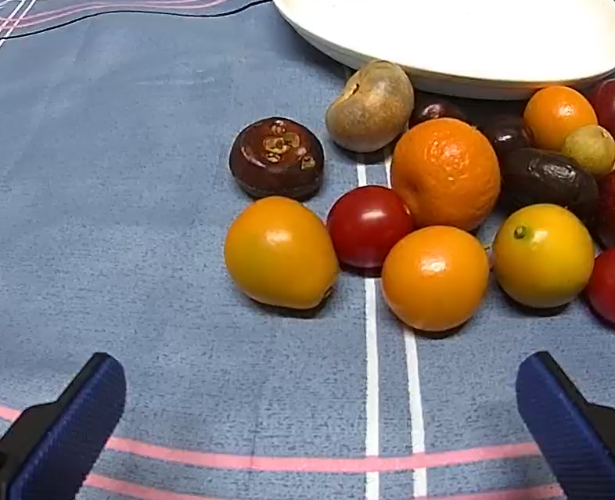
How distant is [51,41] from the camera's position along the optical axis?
0.326 meters

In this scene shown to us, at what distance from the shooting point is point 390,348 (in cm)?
16.1

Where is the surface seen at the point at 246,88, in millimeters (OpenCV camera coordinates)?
(-36, -93, 264)

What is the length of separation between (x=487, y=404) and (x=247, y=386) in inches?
3.05

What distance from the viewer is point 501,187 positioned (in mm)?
181

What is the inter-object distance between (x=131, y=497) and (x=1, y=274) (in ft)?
0.413

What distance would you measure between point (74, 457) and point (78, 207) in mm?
159

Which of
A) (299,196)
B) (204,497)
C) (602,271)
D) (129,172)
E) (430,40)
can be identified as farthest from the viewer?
(430,40)

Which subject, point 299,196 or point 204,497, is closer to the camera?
point 204,497

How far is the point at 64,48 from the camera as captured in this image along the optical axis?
316 mm

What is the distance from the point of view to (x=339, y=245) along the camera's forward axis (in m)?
0.177

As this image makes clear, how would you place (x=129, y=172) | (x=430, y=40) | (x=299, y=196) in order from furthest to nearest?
1. (x=430, y=40)
2. (x=129, y=172)
3. (x=299, y=196)

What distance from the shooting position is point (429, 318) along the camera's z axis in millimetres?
155

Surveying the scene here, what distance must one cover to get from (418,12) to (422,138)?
0.629 ft

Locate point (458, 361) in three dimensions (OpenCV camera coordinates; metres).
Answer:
(0.051, 0.038, 0.155)

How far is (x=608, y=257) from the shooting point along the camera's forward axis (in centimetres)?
15.5

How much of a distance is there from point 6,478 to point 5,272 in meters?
0.159

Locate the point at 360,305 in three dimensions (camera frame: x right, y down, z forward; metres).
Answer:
(0.019, 0.020, 0.176)

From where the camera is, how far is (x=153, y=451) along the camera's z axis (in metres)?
0.138

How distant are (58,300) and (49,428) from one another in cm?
11.8

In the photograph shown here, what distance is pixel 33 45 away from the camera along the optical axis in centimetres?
32.5

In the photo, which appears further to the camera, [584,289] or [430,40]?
[430,40]

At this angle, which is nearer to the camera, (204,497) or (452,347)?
(204,497)
